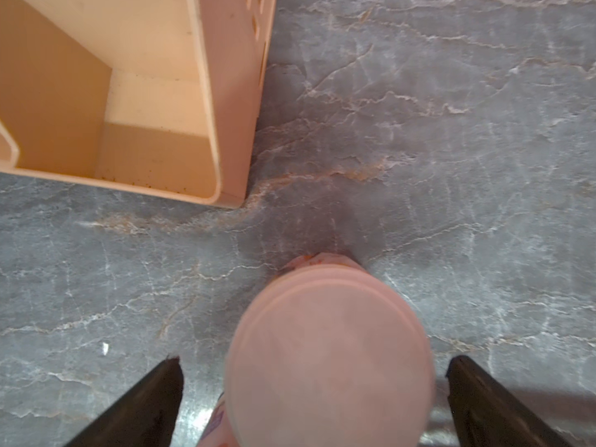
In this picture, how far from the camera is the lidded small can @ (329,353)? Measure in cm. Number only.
8.6

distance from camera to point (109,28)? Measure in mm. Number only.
117

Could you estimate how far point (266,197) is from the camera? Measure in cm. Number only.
16.1

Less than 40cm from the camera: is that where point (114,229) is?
yes

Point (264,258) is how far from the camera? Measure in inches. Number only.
6.4

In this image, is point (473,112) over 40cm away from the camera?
no

